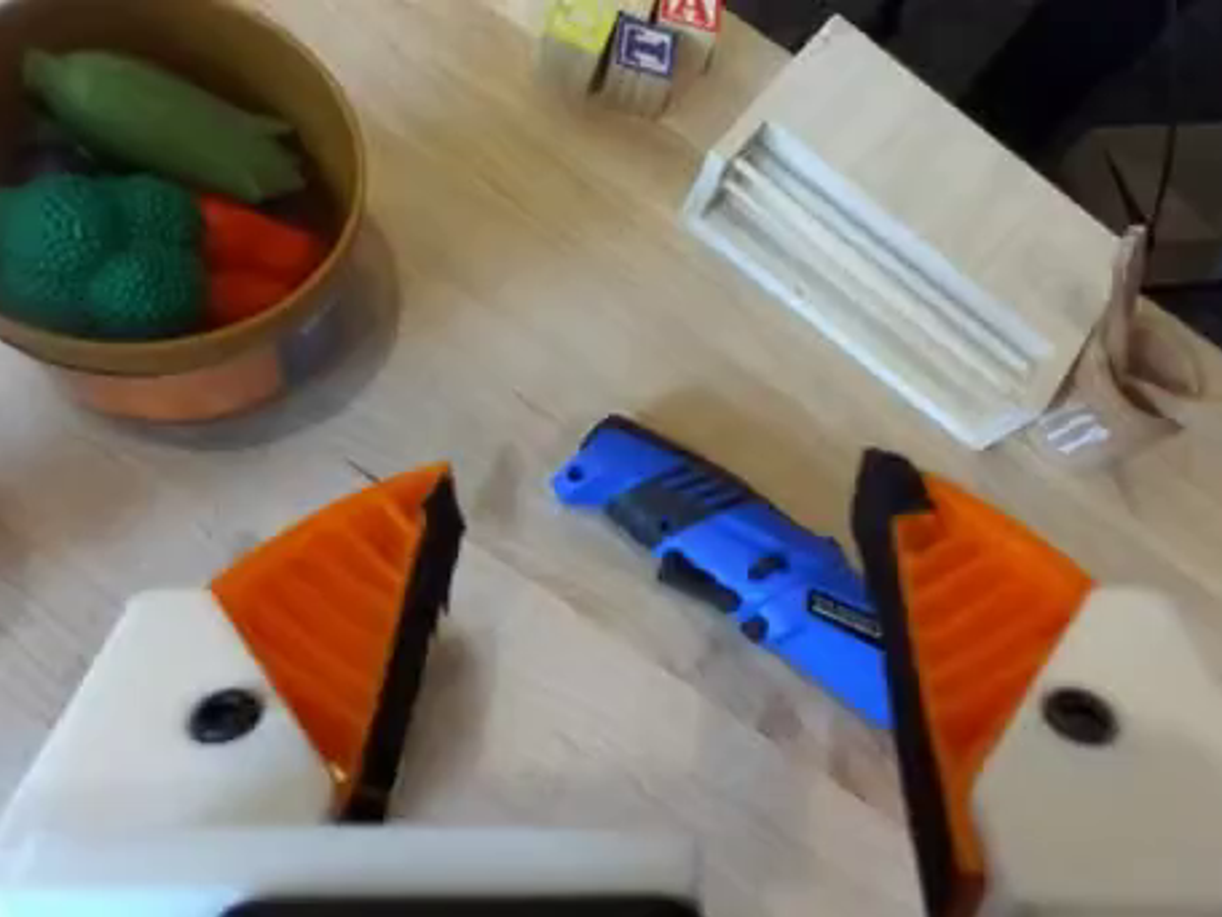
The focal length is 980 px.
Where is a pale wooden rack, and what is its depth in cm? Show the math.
Location: (920, 237)
Edges: (748, 110), (1073, 369)
Size in pixels = sqrt((1073 - 748)^2 + (369 - 110)^2) = 416 px
Actual size: about 20.0 cm
Depth = focal length * actual size / size in pixels = 980 * 20.0 / 416 = 47.1 cm
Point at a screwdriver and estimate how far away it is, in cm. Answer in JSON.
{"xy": [740, 561], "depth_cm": 40.4}
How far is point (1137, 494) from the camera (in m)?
0.516
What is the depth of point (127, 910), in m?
0.095
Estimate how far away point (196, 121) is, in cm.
37.4
